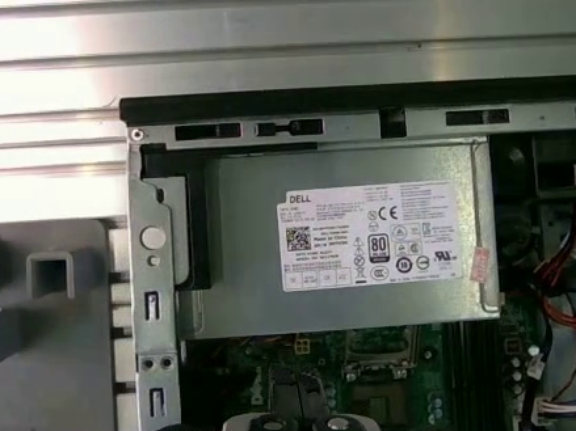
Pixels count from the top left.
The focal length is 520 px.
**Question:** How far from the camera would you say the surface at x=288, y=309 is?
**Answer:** approx. 0.222 meters

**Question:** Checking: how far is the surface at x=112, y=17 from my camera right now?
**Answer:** approx. 0.365 meters

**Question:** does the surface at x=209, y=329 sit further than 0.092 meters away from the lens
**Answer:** yep

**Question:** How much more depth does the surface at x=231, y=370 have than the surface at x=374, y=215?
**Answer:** approx. 0.134 meters

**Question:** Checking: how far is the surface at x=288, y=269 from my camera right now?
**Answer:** approx. 0.221 meters

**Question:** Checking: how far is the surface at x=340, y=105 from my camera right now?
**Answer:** approx. 0.210 meters

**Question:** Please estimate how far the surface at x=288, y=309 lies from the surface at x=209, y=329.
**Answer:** approx. 0.034 meters

